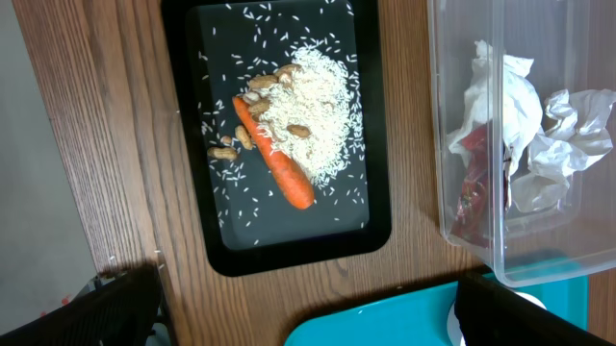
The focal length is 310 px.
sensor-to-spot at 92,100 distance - 288 mm
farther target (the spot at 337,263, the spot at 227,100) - the spot at 337,263
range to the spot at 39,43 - 273 mm
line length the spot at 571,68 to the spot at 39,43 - 547 mm
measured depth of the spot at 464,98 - 319 mm
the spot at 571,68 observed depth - 357 mm
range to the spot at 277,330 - 365 mm
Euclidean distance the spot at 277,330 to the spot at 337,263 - 106 mm
